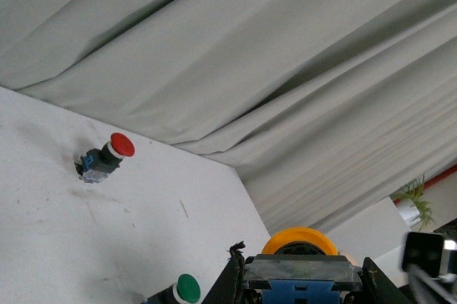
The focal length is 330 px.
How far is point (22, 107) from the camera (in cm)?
42.8
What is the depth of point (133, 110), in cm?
55.6
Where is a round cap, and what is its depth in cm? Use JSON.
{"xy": [188, 289], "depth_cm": 40.8}
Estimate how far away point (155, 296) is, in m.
0.413
